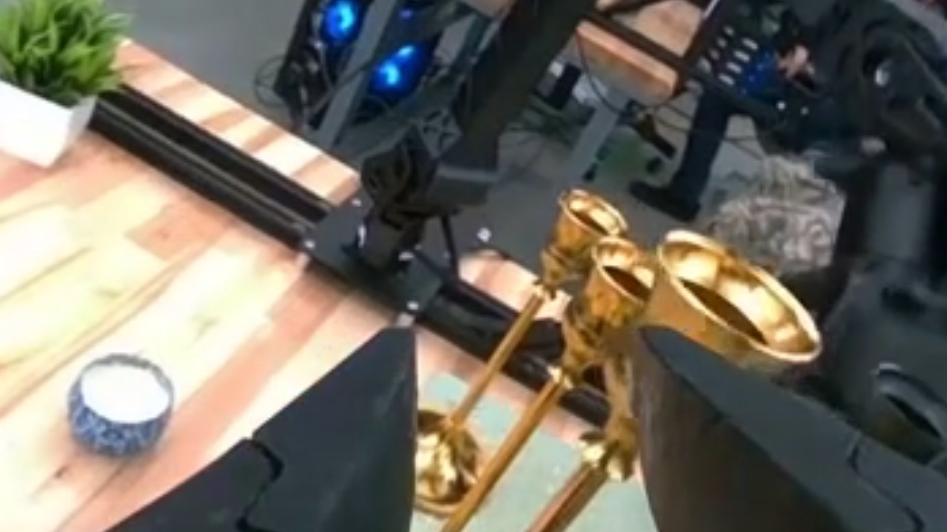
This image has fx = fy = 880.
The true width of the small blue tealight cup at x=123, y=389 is six centimetres.
